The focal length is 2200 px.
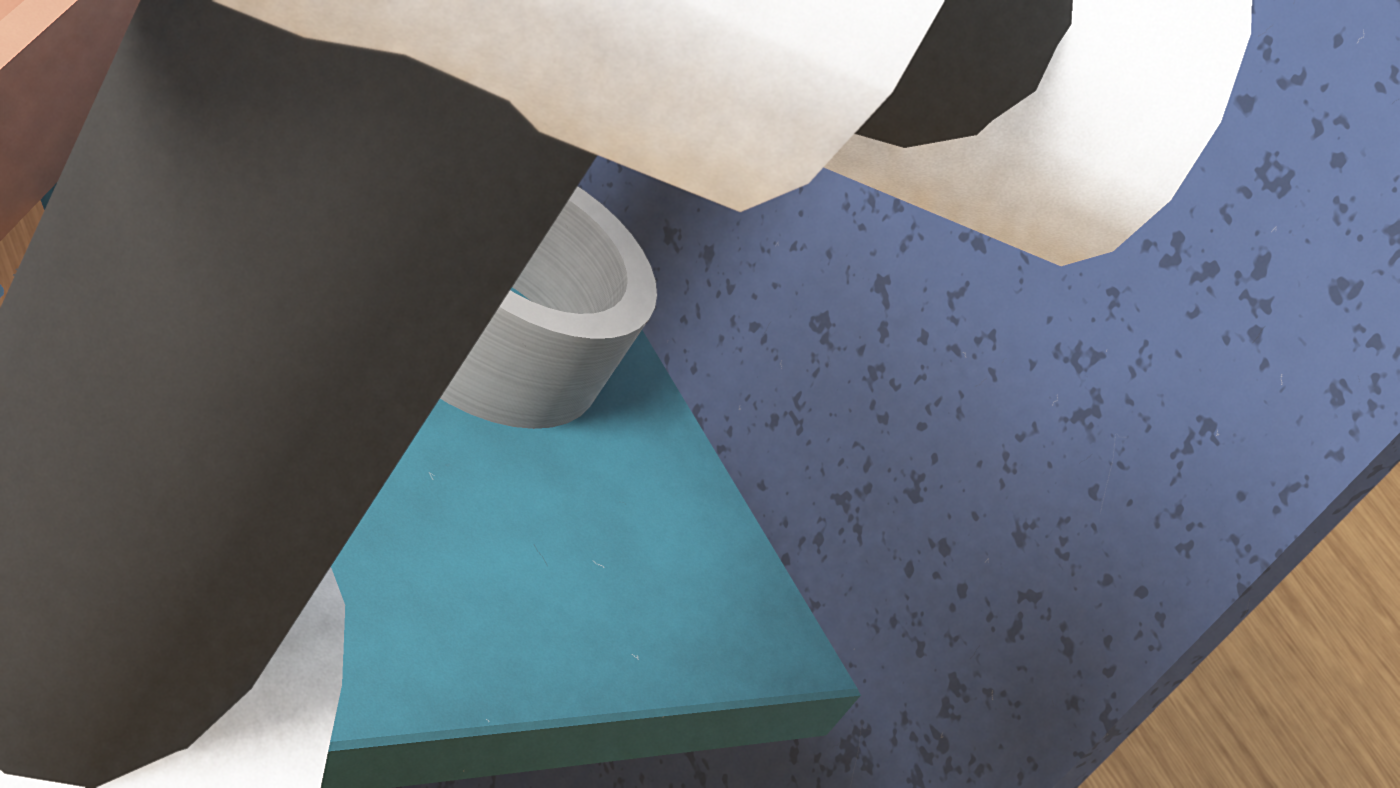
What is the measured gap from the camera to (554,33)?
0.996ft

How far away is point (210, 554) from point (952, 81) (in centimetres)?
18.5

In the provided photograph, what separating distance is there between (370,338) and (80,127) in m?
0.45

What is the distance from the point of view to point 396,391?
0.37 meters

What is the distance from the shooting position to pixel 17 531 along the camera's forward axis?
0.39 meters

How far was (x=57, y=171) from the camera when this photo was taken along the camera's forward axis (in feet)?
2.51

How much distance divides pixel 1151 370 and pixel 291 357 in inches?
24.10

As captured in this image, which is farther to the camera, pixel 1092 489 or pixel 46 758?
pixel 1092 489

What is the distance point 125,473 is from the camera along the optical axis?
0.37m

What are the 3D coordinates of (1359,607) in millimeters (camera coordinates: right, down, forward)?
(704, 228, 2345)

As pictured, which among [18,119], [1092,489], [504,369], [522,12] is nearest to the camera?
[522,12]

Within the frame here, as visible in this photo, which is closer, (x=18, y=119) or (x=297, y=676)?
(x=297, y=676)

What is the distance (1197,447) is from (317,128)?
2.057 ft

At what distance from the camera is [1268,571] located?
0.87 meters

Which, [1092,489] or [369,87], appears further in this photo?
[1092,489]

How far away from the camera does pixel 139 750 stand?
42.6 cm

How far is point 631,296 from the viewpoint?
2.701ft

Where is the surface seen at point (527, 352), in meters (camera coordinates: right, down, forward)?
(-0.062, -0.015, 0.787)

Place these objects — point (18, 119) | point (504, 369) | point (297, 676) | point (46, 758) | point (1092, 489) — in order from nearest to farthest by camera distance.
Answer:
point (46, 758)
point (297, 676)
point (18, 119)
point (504, 369)
point (1092, 489)

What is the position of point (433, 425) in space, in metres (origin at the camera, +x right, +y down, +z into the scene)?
(-0.096, 0.011, 0.789)

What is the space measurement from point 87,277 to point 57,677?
0.09 m

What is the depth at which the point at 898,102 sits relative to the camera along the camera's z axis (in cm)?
45.3

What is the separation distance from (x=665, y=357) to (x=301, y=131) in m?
0.82
